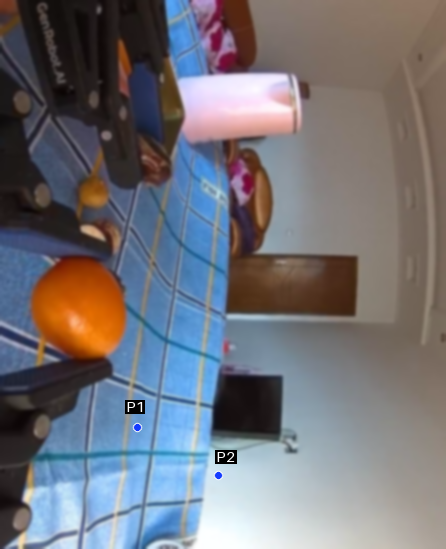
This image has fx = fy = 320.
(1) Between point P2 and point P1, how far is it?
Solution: Roughly 1.337 m.
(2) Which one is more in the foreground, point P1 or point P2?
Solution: Point P1.
